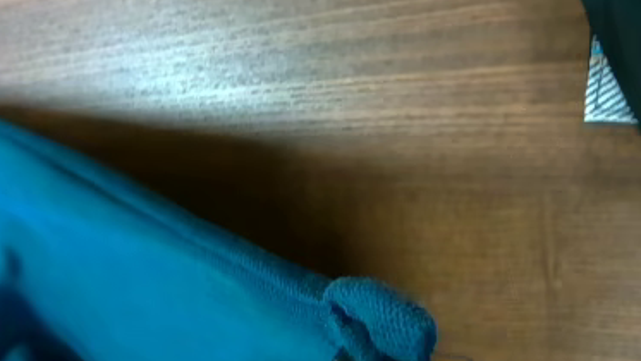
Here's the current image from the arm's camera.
Depth of the point at [294, 4] from the viewer?
A. 8.5 inches
B. 15.4 inches
C. 27.9 inches
Answer: A.
Distance from the point at [607, 47] to the point at [631, 318]?
A. 6.0 inches
B. 3.7 inches
Answer: B.
How far is the point at [322, 98] from where the picture was taken?
A. 4.0 inches
B. 18.1 inches
C. 8.5 inches
D. 38.6 inches
Answer: C.
What's the spatial distance between the point at [85, 329] and the point at [294, 4]?
A. 4.6 inches
B. 3.1 inches
C. 7.0 inches
Answer: C.
what's the real distance the point at [40, 83] to the point at [476, 167]
A. 8.3 inches
B. 15.0 inches
Answer: A.
